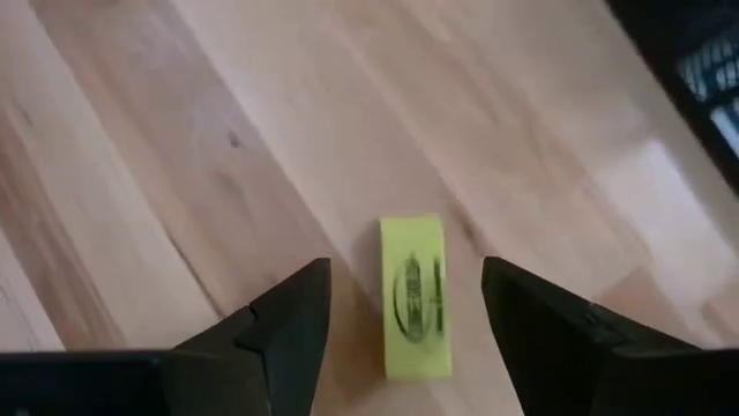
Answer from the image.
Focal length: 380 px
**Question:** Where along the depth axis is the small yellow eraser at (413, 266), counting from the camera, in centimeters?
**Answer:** Estimated at 11.7 cm.

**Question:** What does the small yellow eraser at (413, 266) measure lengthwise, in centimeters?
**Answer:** It measures roughly 4.9 cm.

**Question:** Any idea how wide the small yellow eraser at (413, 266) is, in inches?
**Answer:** It measures about 0.8 in.

